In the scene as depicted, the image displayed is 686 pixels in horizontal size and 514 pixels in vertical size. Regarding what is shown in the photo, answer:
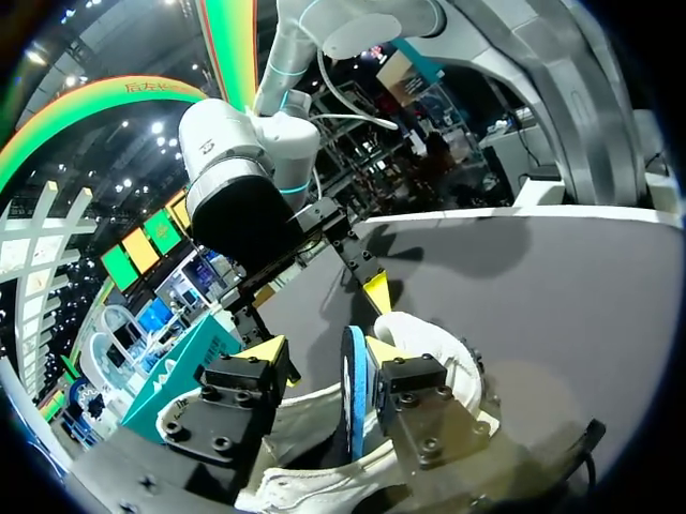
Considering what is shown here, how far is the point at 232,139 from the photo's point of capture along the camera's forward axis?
193mm

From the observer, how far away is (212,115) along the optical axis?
211 millimetres

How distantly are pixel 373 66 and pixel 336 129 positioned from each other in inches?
140.89

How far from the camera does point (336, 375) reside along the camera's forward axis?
282 mm

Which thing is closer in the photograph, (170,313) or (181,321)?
(181,321)

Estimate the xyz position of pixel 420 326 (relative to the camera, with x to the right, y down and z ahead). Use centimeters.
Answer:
(4.7, 3.8, 11.2)

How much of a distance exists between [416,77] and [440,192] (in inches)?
116.10

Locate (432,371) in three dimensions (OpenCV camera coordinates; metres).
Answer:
(0.037, 0.044, 0.071)

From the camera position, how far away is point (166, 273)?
514.1 centimetres

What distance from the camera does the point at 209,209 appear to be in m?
0.125

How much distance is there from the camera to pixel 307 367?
338mm

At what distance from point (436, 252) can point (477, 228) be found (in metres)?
0.087

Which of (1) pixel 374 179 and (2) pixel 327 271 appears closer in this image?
(2) pixel 327 271

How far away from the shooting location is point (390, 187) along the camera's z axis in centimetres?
278.7

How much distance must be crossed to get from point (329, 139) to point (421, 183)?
1.304 m

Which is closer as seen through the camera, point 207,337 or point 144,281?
point 207,337

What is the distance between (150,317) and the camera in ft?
13.101

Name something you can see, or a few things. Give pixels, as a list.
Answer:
- insole [353,390]
